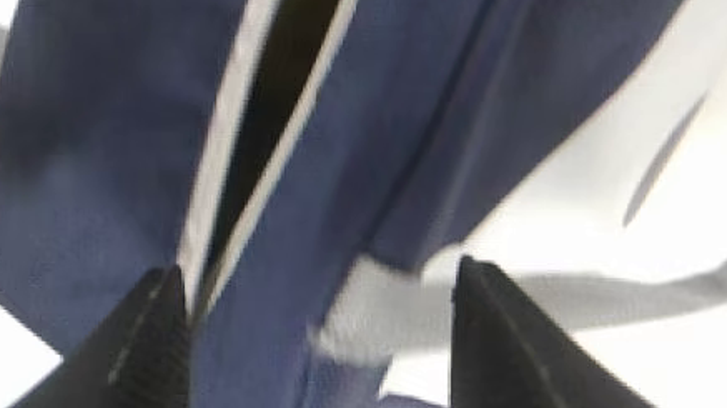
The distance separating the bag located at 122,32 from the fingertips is three inches.
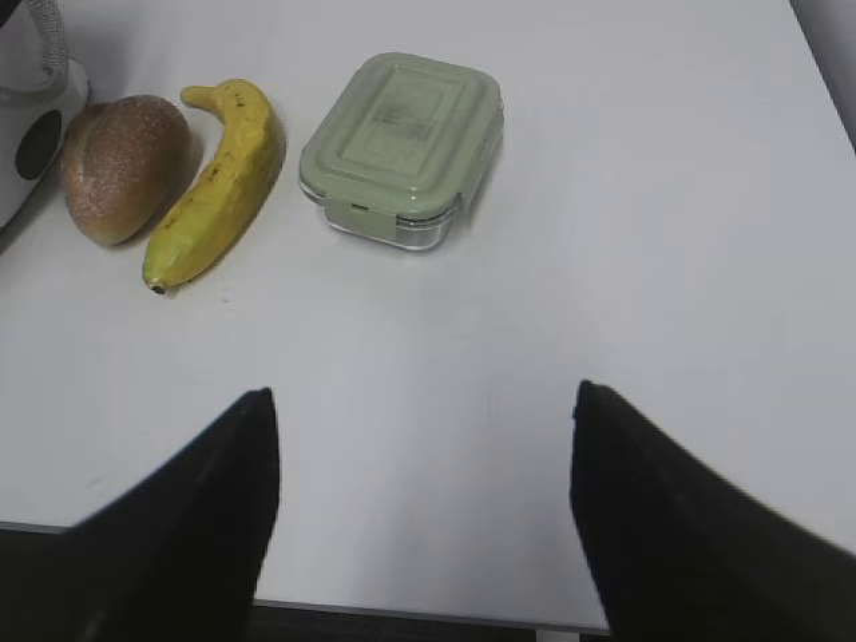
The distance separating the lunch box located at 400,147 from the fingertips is twelve inches.
